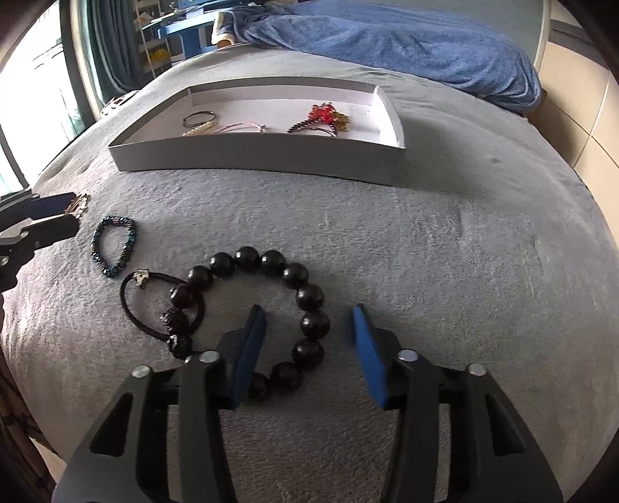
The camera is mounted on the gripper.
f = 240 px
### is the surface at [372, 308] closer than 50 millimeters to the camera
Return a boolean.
False

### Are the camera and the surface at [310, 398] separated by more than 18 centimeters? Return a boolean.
False

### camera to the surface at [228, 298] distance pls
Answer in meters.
Approximately 0.12 meters.

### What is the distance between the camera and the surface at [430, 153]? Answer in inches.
Approximately 9 inches.

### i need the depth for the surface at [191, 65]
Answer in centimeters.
Approximately 49 centimeters.

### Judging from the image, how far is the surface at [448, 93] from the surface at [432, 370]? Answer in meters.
Approximately 0.72 meters.

